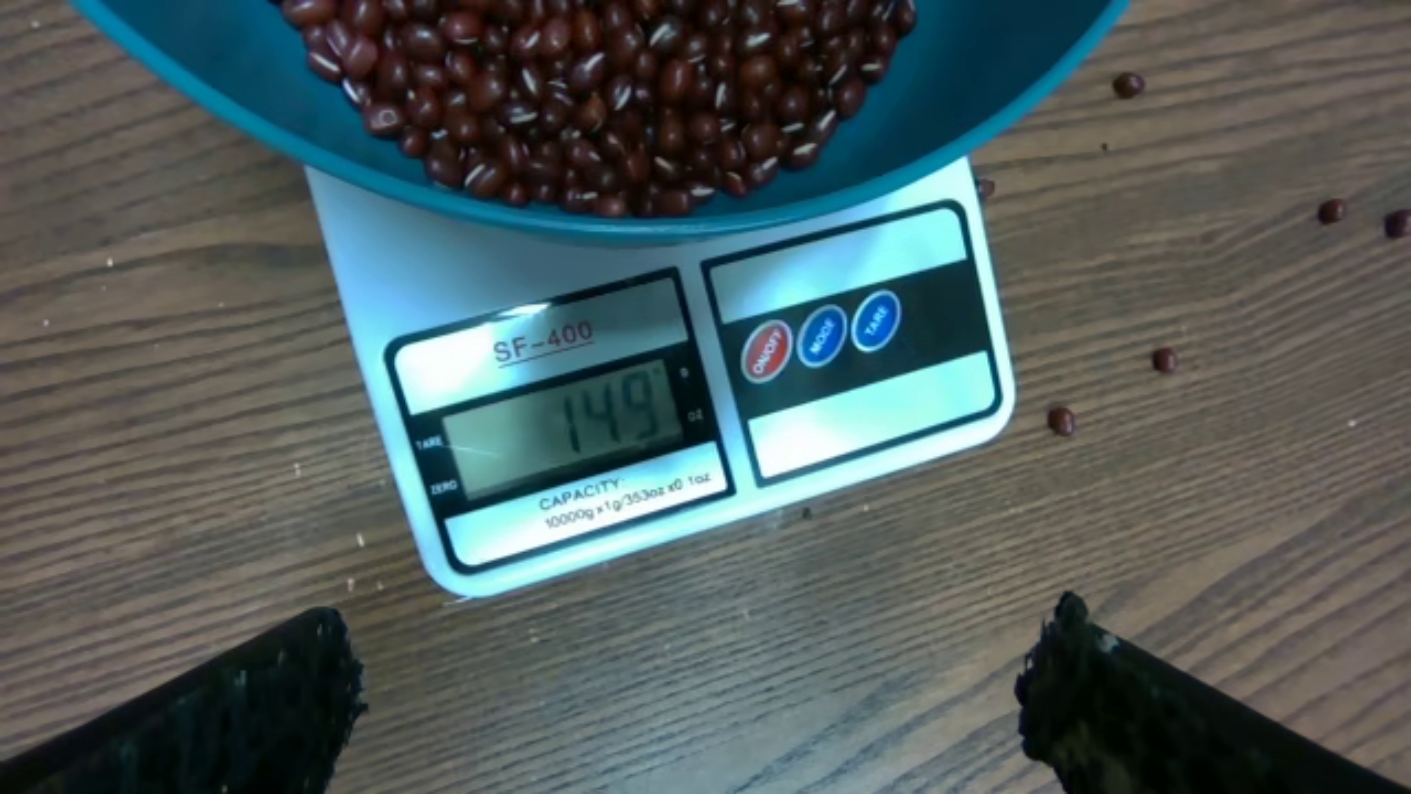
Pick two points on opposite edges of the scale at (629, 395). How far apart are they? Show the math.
Physical size ≈ 15.1 cm
Edges: (368, 391), (981, 224)
Size in the image = √((981 - 368)² + (391 - 224)²) = 635 px
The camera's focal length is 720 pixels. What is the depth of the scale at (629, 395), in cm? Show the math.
Distance = focal length · physical size / size in the image = 720 · 15.1 / 635 = 17.1 cm
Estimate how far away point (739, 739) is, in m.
0.186
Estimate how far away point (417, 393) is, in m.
0.159
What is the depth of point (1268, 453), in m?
0.213
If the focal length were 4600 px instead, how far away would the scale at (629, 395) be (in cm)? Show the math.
Distance = focal length · physical size / size in the image = 4600 · 15.1 / 635 = 109.4 cm
